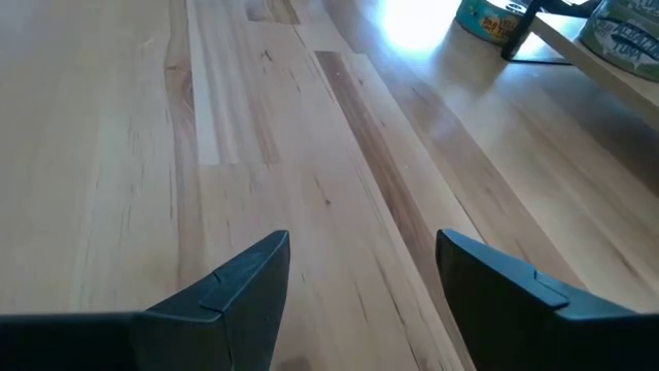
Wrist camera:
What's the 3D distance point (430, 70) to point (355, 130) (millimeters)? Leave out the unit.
120
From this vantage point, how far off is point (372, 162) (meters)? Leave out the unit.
0.189
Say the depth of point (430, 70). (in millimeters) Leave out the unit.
280
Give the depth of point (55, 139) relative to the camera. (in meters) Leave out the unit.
0.148
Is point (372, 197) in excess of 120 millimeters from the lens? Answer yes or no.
yes
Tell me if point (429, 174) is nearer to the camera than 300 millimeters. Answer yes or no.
yes
